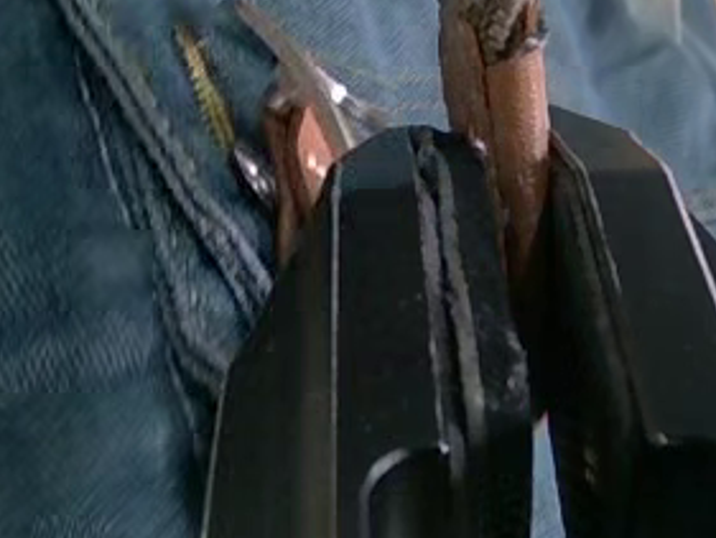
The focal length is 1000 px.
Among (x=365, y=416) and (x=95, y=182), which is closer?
(x=365, y=416)

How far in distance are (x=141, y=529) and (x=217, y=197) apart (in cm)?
4.7

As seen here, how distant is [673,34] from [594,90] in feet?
0.166

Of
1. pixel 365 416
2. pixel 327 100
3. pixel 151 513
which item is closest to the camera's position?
pixel 365 416

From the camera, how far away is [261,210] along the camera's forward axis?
0.144 m

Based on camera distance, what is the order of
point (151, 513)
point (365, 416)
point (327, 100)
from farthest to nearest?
point (327, 100) > point (151, 513) > point (365, 416)

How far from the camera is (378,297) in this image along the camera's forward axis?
6.6cm

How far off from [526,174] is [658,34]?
0.293m

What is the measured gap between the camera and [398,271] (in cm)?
6.8

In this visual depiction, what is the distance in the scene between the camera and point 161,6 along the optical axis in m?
0.147

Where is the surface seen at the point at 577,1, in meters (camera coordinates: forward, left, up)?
(0.322, -0.073, 0.089)

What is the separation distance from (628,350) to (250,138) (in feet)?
0.311

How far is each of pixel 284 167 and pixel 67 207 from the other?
3.3 centimetres

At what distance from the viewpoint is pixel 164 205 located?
0.133 m

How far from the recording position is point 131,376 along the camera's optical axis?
120mm

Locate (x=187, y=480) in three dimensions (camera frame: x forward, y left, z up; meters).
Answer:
(0.120, 0.020, -0.024)

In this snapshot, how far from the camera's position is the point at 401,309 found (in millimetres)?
65

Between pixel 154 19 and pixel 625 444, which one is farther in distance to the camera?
pixel 154 19

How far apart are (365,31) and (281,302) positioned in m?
0.138

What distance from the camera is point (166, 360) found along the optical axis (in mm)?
125

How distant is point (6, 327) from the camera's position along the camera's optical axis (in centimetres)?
11.4

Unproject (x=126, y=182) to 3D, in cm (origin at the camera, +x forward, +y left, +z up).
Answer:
(13.1, 3.0, 1.2)

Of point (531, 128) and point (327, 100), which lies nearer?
point (531, 128)
